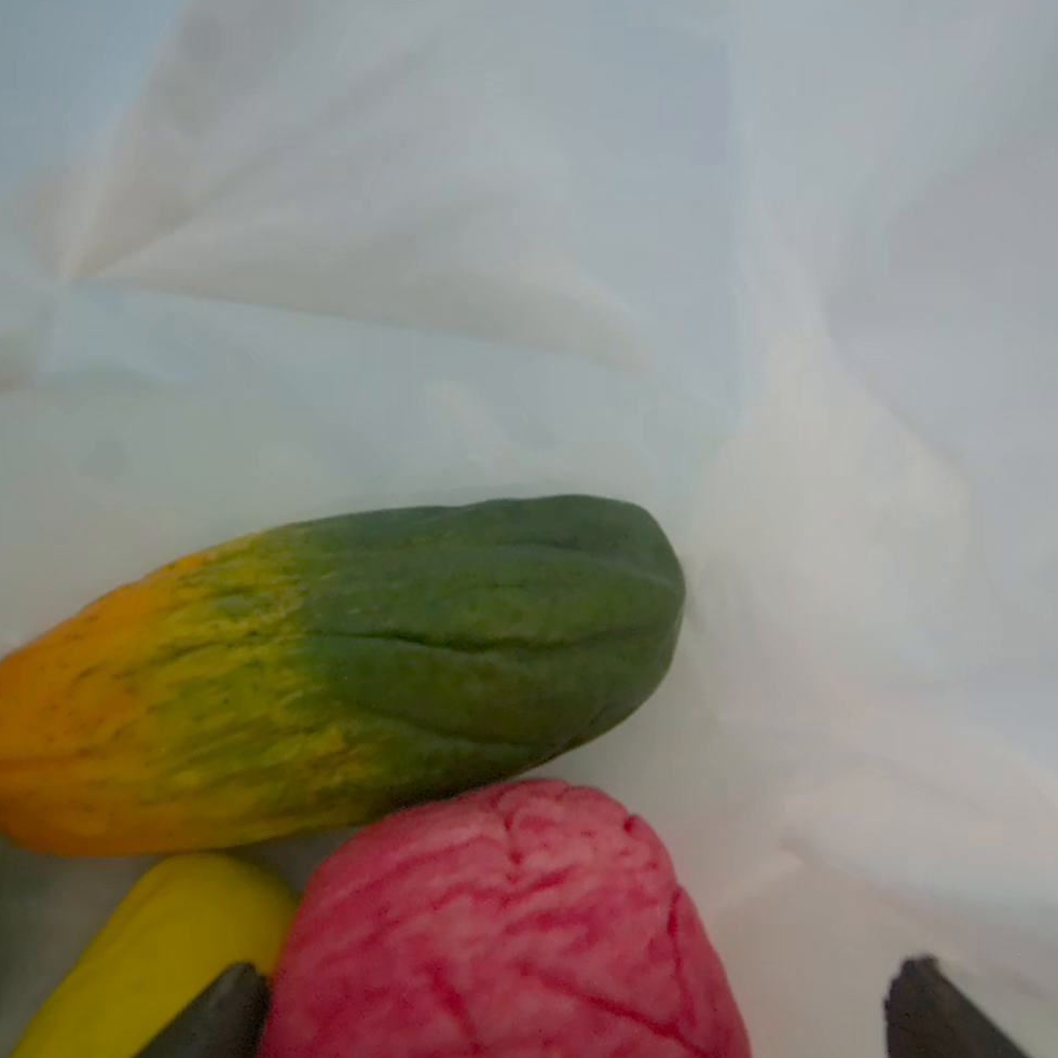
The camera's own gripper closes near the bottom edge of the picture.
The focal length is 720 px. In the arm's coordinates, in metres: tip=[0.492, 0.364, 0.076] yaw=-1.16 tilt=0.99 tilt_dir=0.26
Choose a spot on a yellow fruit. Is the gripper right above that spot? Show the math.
Yellow fruit: pixel (155, 946)
Going straight down, the gripper lands at: (564, 997)
Gap right in the picture ≈ -0.057 m
Gap up in the picture ≈ 0.007 m
Picture right, in the arm's axes = (cos(yaw), sin(yaw)) = (cos(-1.16), sin(-1.16)) = (0.399, -0.917)
Picture up, in the arm's axes = (-sin(yaw), cos(yaw)) = (0.917, 0.399)
Move = gap right × picture right + gap up × picture up = -0.057 × (0.399, -0.917) + 0.007 × (0.917, 0.399) = (-0.016, 0.055) m
New position = tip + move = (0.492, 0.364) + (-0.016, 0.055) = (0.476, 0.419) m
Distance to move = √((-0.016)² + 0.055²) = 0.057 m
Lined up (within 0.02 m)? 0.057 ≥ 0.02, so no
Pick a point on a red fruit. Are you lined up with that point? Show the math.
Red fruit: pixel (492, 1057)
Going straight down, the gripper lands at: (564, 997)
Gap right in the picture ≈ -0.011 m
Gap up in the picture ≈ -0.005 m
Picture right, in the arm's axes = (cos(yaw), sin(yaw)) = (cos(-1.16), sin(-1.16)) = (0.399, -0.917)
Picture up, in the arm's axes = (-sin(yaw), cos(yaw)) = (0.917, 0.399)
Move = gap right × picture right + gap up × picture up = -0.011 × (0.399, -0.917) + (-0.005) × (0.917, 0.399) = (-0.009, 0.008) m
New position = tip + move = (0.492, 0.364) + (-0.009, 0.008) = (0.483, 0.372) m
Distance to move = √((-0.009)² + 0.008²) = 0.012 m
Lined up (within 0.02 m)? 0.012 < 0.02, so yes
